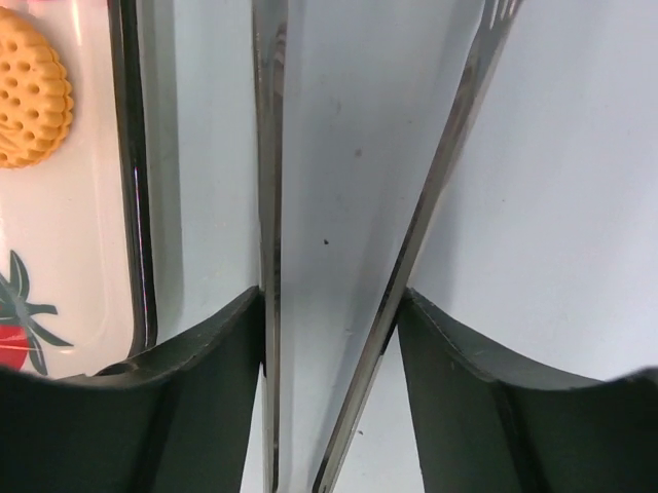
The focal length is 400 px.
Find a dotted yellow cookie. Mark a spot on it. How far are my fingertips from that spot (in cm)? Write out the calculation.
Where the fingertips would meet: pixel (330, 294), depth ≈ 14.9 cm
Dotted yellow cookie: pixel (35, 87), depth ≈ 11.9 cm
Ahead = object depth − fingertip depth = 11.9 − 14.9 = -3.0 cm
Right of the fingertips ≈ -8.8 cm
Down from the fingertips ≈ -6.5 cm
Straight-line distance = √(ahead² + right² + down²) = √((-3.0)² + (-8.8)² + (-6.5)²) = 11.3 cm
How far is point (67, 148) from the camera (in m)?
0.131
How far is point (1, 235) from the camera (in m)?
0.142
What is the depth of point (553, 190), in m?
0.137
